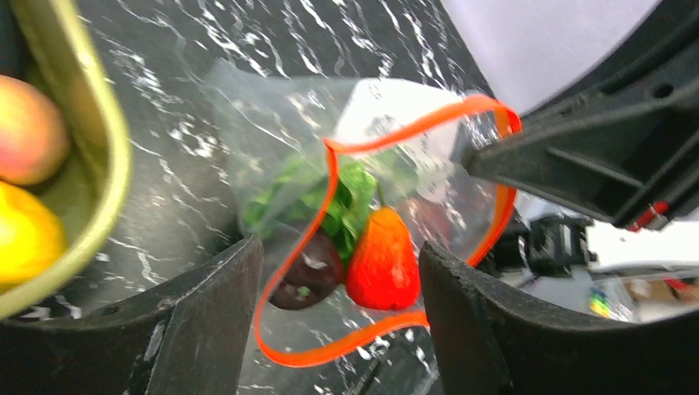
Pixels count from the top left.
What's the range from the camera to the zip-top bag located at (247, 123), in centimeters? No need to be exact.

40 centimeters

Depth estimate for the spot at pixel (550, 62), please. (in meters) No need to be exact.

0.62 meters

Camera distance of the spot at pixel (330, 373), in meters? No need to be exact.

0.40 meters

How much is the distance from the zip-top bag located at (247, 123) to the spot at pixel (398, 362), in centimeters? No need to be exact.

34 centimeters

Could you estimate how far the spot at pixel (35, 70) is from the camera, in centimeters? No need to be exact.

26 centimeters

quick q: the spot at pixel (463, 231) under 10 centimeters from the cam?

No

